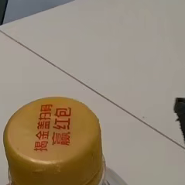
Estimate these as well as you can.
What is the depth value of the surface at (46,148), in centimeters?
~8.1 centimeters
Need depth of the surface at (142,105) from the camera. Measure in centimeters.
~40.1 centimeters
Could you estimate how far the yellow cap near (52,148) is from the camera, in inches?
~3.2 inches
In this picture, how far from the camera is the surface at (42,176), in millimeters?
~79 millimeters
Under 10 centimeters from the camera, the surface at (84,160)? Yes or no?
yes
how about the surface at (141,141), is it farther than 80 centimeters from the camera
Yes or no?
no
